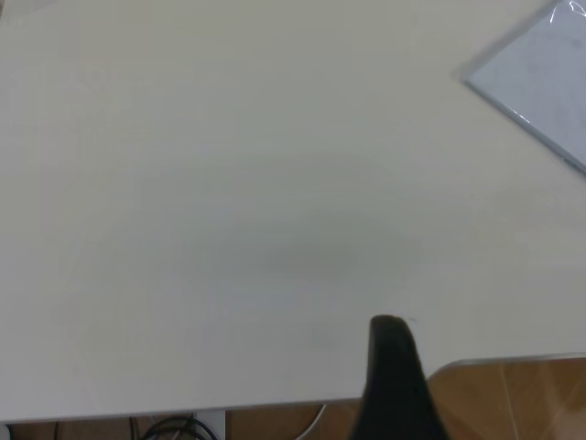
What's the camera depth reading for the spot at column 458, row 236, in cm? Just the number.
50.0
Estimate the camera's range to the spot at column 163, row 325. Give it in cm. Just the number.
46.7
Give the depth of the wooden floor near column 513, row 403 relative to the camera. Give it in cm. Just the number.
119.5
